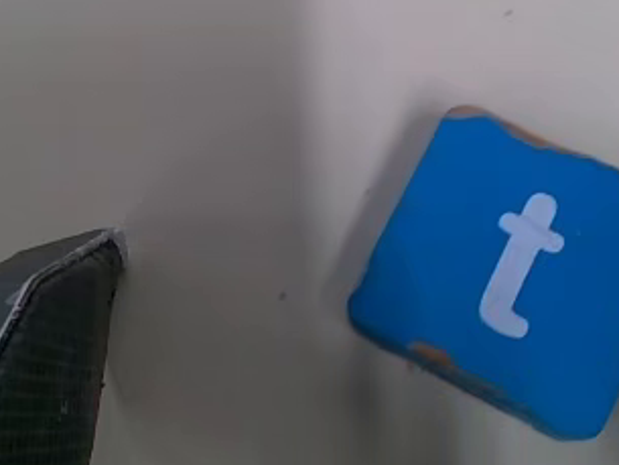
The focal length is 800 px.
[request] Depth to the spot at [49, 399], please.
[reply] 7.5 cm
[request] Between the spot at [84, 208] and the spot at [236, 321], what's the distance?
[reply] 2.5 cm
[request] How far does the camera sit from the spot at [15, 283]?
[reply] 7.5 cm
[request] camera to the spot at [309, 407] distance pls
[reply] 10.0 cm
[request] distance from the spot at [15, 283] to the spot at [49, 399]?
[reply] 1.1 cm
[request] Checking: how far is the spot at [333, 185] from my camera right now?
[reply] 10.7 cm
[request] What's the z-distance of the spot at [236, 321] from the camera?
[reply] 10.2 cm
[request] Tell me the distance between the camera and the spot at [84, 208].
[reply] 10.5 cm
